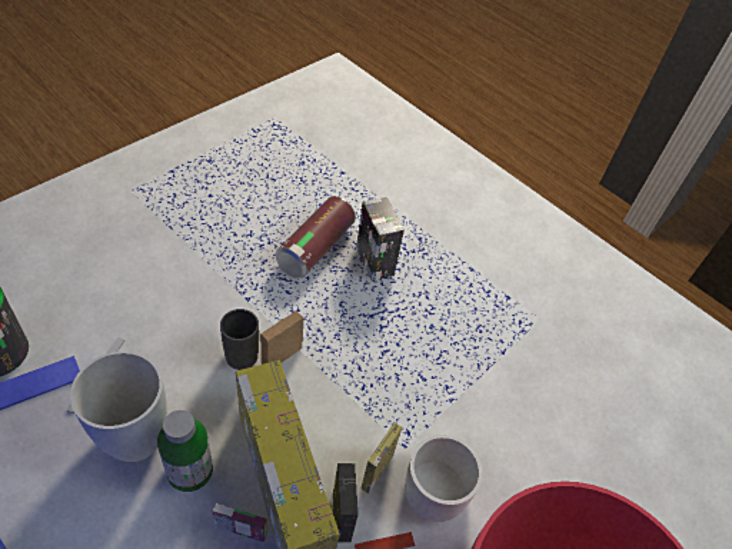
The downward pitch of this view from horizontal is 51°.
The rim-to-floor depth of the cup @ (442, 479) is 0.059 metres.
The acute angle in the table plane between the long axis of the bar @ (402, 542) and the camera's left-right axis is 14°.
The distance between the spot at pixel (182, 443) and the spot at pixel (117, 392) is 0.132 metres.
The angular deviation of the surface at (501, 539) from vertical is 12°.
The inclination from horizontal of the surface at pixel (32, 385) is 0°.
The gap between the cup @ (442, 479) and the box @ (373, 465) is 0.022 metres.
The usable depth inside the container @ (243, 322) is 0.068 metres.
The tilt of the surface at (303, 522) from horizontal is 0°.
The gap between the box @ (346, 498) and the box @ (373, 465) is 0.015 metres.
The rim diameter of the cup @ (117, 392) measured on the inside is 0.084 metres.
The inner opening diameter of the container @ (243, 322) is 0.042 metres.
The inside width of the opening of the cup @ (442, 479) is 0.071 metres.
